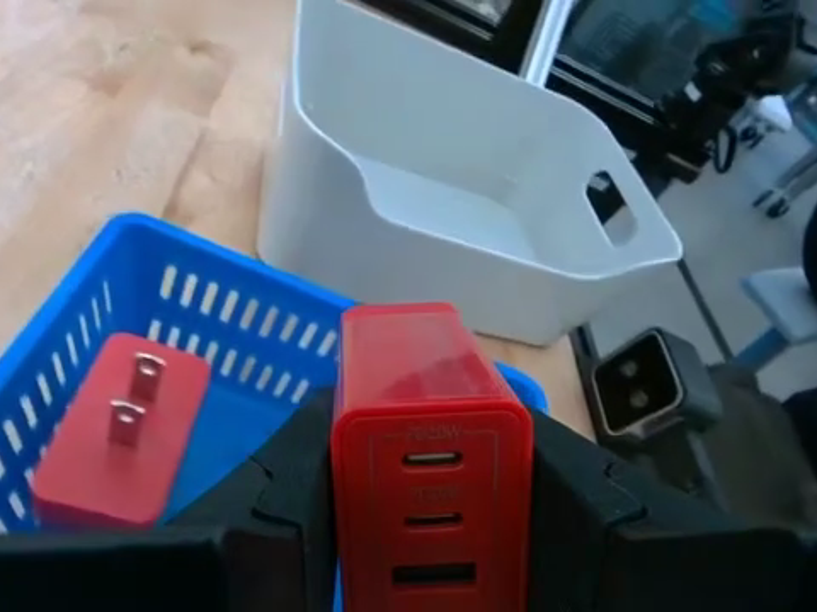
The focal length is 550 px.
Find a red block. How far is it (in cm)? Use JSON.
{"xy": [109, 464], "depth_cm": 12.3}
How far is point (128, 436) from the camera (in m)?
0.127
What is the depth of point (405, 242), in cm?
23.0
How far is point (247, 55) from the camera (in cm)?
37.9
